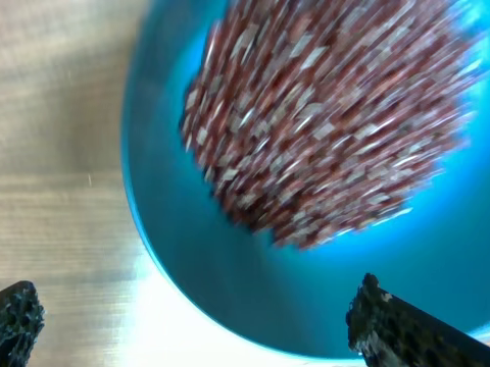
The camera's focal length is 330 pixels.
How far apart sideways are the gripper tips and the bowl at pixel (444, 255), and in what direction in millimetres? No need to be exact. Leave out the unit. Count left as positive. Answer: -108
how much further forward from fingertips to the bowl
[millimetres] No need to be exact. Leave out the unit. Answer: 46
